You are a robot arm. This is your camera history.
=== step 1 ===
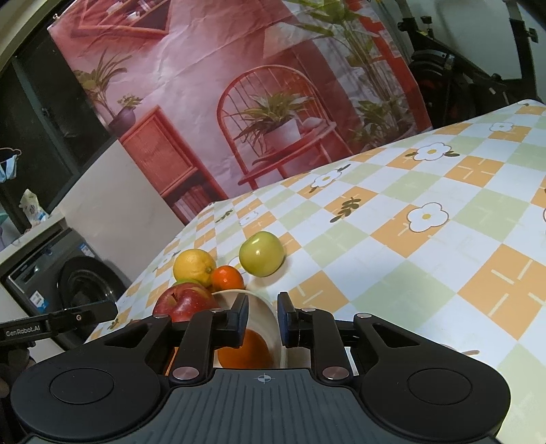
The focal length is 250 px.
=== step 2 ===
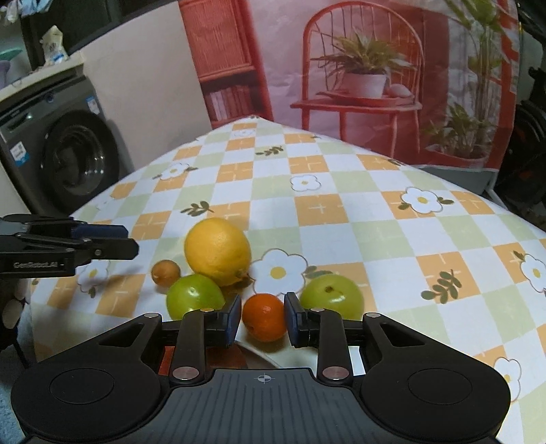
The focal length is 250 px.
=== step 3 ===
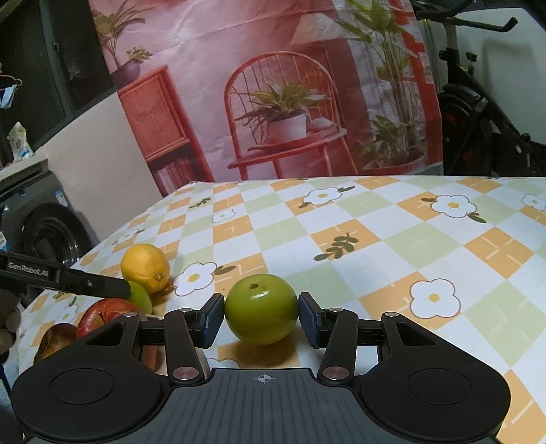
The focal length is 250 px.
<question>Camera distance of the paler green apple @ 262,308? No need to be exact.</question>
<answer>0.13 m</answer>
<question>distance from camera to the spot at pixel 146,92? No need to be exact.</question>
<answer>0.72 m</answer>
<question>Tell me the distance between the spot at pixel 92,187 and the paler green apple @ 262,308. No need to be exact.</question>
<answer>1.39 m</answer>
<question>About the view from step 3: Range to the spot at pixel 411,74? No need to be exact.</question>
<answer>0.76 m</answer>
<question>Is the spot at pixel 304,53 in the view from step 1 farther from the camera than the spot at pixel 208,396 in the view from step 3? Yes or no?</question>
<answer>Yes</answer>
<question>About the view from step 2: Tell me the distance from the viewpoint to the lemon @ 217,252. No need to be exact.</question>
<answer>0.20 m</answer>
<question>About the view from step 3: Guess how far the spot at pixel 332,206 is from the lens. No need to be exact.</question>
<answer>0.32 m</answer>
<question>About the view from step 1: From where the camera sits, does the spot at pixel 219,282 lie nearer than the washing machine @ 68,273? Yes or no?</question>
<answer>Yes</answer>
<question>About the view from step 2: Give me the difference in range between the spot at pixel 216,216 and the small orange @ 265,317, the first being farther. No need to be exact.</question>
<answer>0.15 m</answer>
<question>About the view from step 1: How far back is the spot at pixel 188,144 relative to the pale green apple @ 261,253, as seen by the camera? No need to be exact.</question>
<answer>0.63 m</answer>
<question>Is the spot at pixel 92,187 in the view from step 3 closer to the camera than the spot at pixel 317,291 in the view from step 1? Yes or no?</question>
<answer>No</answer>
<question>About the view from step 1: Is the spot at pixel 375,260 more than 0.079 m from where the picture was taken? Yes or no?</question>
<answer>Yes</answer>
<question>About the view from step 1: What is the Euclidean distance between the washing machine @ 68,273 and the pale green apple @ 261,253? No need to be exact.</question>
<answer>1.19 m</answer>
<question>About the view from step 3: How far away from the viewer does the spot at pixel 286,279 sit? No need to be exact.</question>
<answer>0.23 m</answer>
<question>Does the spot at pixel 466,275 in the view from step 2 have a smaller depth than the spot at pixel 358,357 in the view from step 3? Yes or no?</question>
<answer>No</answer>
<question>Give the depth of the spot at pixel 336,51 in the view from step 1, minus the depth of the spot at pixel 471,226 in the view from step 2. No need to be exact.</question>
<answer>0.59 m</answer>
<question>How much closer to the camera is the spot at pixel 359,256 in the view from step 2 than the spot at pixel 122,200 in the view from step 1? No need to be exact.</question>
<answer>1.00 m</answer>
